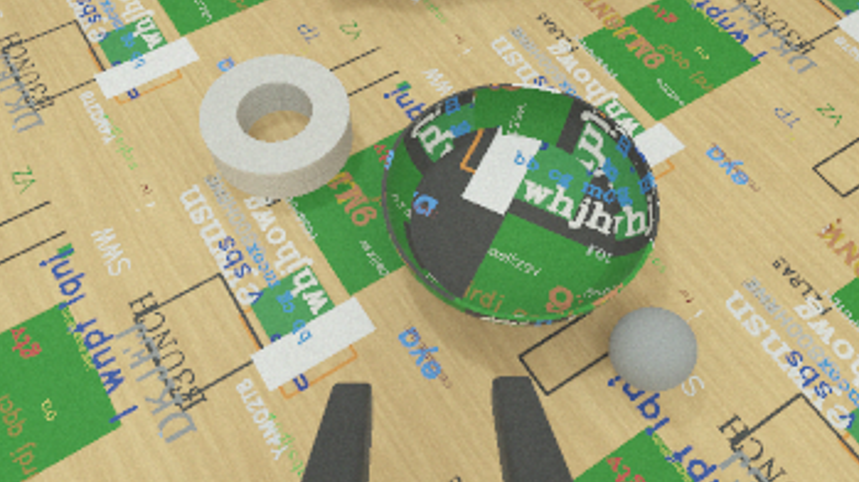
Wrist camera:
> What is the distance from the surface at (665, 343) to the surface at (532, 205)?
81mm
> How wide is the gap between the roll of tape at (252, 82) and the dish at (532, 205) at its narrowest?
26mm
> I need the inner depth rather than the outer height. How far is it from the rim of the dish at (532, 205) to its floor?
21mm
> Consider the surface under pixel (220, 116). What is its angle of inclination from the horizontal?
0°
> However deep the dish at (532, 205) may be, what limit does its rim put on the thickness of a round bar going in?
103mm
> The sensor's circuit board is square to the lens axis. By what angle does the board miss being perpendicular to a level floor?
62°
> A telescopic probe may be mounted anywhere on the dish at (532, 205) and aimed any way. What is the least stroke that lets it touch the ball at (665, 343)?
8mm
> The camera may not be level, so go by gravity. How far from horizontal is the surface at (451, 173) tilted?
0°
